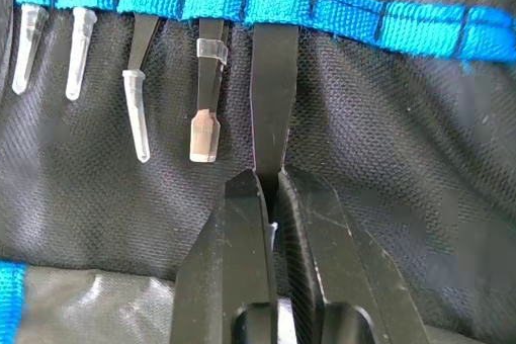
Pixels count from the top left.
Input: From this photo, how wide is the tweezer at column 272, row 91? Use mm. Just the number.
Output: 10
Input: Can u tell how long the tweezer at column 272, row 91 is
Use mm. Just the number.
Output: 45
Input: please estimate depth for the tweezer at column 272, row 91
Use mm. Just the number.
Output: 103
